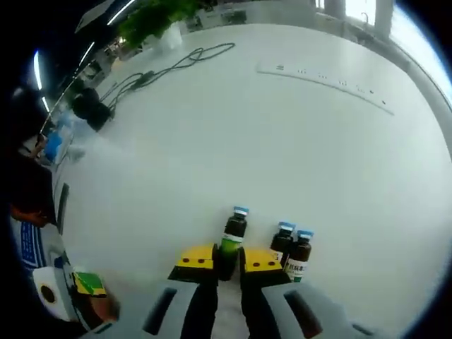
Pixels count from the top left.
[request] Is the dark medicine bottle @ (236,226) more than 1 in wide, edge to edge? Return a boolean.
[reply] false
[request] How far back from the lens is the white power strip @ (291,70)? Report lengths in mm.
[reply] 213 mm
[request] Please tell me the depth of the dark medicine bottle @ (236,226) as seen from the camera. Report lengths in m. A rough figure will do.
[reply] 0.11 m
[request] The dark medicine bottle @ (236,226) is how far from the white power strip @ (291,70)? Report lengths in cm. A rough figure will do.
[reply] 27 cm
